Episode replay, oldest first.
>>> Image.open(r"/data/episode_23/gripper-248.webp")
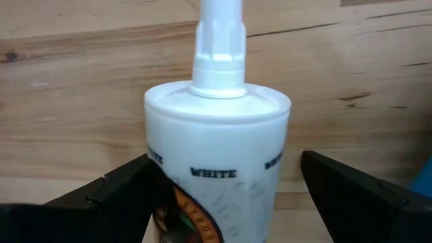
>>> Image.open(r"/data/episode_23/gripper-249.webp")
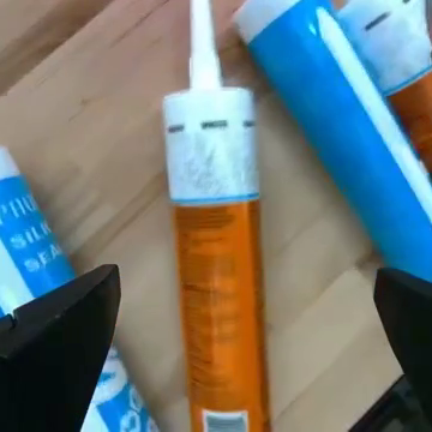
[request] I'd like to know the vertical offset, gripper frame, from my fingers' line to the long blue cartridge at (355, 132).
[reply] 1.1 inches up
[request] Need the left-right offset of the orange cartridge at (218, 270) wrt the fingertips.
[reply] 0.5 inches to the left
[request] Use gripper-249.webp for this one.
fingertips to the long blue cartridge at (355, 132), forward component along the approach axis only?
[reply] approximately 4.9 inches
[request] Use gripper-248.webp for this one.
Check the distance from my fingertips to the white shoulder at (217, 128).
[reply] approximately 1.9 inches
